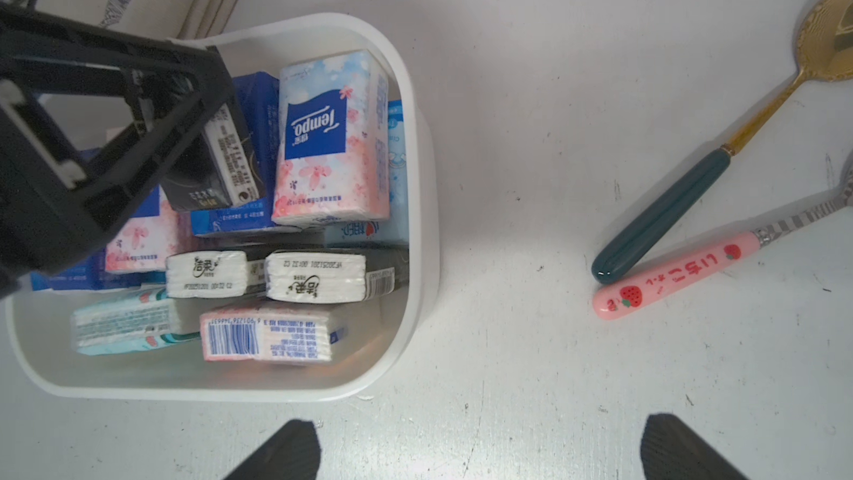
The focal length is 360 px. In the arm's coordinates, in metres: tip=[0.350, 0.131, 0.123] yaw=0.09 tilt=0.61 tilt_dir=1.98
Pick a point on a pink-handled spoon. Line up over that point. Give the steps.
Pink-handled spoon: at (697, 272)
Spot straight below the gripper: (500, 339)
Offset right in the image: about 0.098 m
Offset up in the image: about 0.038 m
Image right, in the arm's axes = (cos(yaw), sin(yaw)) = (cos(0.09), sin(0.09)) = (0.996, 0.090)
Image up, in the arm's axes = (-sin(yaw), cos(yaw)) = (-0.090, 0.996)
Move = offset right * image right + offset up * image up = 0.098 * (0.996, 0.090) + 0.038 * (-0.090, 0.996) = (0.094, 0.047) m
Target = tip + move = (0.350, 0.131) + (0.094, 0.047) = (0.444, 0.178) m
Distance to move = sqrt(0.094^2 + 0.047^2) = 0.105 m
Lined up before moving (within 0.02 m)? 0.105 >= 0.02, so no
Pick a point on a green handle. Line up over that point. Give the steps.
Green handle: at (665, 214)
Spot straight below the gripper: (500, 339)
Offset right in the image: about 0.085 m
Offset up in the image: about 0.065 m
Image right, in the arm's axes = (cos(yaw), sin(yaw)) = (cos(0.09), sin(0.09)) = (0.996, 0.090)
Image up, in the arm's axes = (-sin(yaw), cos(yaw)) = (-0.090, 0.996)
Move = offset right * image right + offset up * image up = 0.085 * (0.996, 0.090) + 0.065 * (-0.090, 0.996) = (0.079, 0.072) m
Target = tip + move = (0.350, 0.131) + (0.079, 0.072) = (0.429, 0.203) m
Distance to move = sqrt(0.079^2 + 0.072^2) = 0.107 m
Lined up before moving (within 0.02 m)? 0.107 >= 0.02, so no
